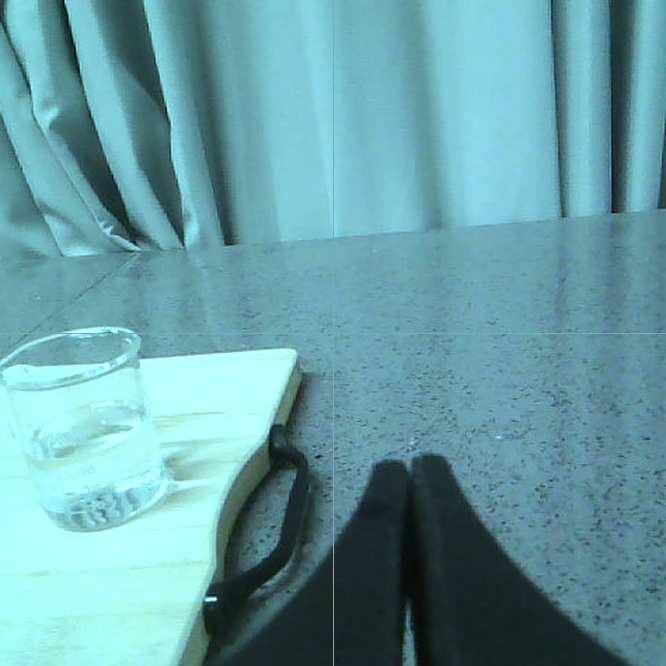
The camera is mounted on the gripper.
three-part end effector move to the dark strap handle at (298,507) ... left by 4.4 cm, down by 8.9 cm, forward by 12.5 cm
